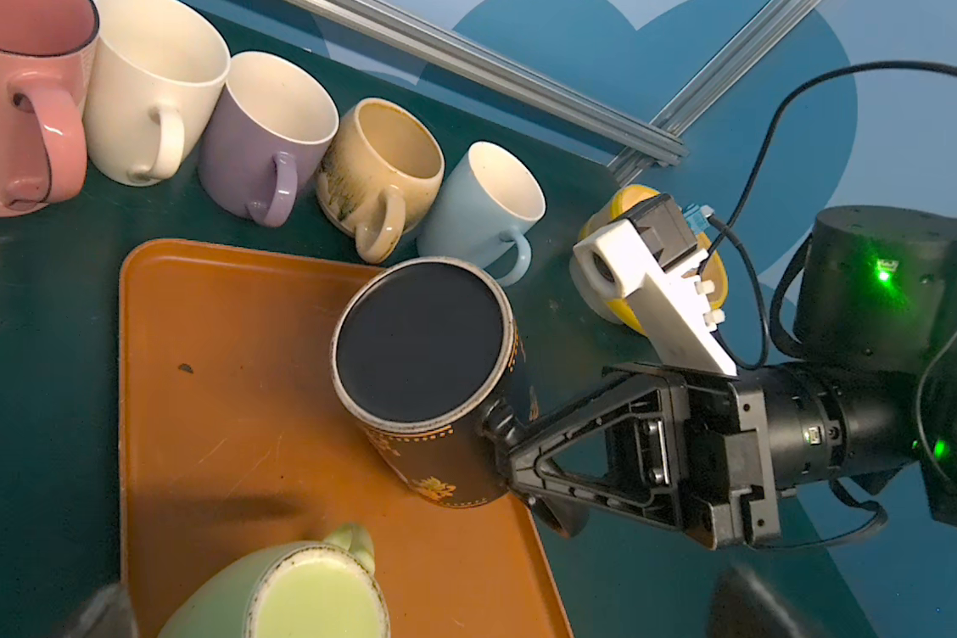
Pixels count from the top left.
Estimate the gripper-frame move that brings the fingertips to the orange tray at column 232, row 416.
Left 11.0 cm / down 13.9 cm / forward 20.0 cm.
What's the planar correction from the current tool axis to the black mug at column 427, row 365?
Right 0.4 cm / down 8.1 cm.
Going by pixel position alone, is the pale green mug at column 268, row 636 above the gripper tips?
No.
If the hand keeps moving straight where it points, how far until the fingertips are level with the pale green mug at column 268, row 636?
~5.7 cm.
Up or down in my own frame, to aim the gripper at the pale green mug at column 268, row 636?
Down.
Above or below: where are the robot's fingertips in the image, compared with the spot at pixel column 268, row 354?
Below.
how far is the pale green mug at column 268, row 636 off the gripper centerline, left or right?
Left 5.1 cm.
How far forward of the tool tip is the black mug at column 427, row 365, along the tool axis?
~16.7 cm.
